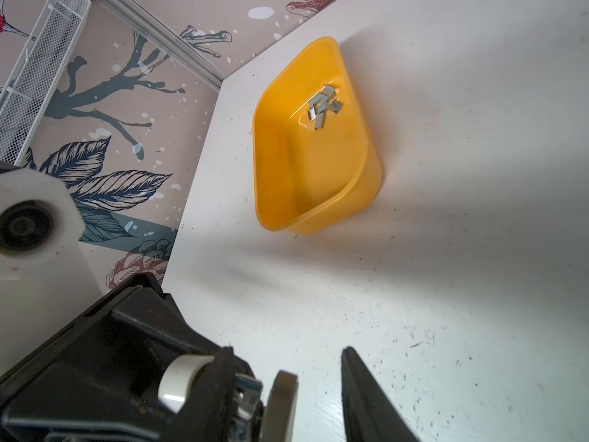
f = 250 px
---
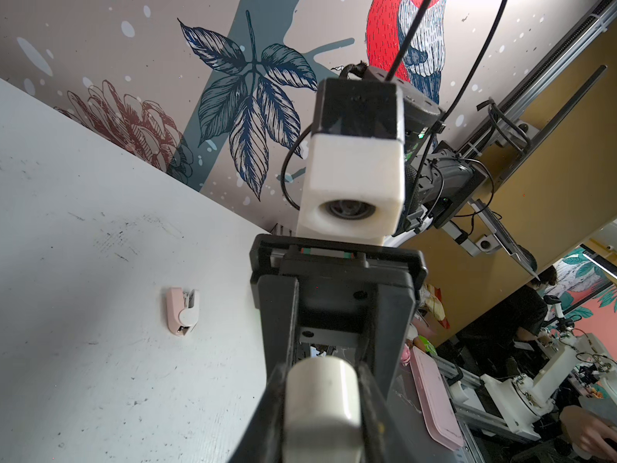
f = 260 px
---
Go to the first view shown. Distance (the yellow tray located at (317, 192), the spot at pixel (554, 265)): 238 mm
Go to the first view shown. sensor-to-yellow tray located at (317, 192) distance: 351 mm
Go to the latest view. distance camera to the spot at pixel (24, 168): 402 mm
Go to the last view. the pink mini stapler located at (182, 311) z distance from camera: 374 mm
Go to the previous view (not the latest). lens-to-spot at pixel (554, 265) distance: 183 mm
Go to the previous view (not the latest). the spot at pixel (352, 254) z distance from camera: 292 mm
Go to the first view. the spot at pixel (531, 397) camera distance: 174 mm
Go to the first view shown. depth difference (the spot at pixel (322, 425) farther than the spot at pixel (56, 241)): 157 mm
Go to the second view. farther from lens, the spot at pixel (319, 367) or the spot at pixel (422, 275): The spot at pixel (422, 275)
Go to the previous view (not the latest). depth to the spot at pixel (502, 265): 201 mm
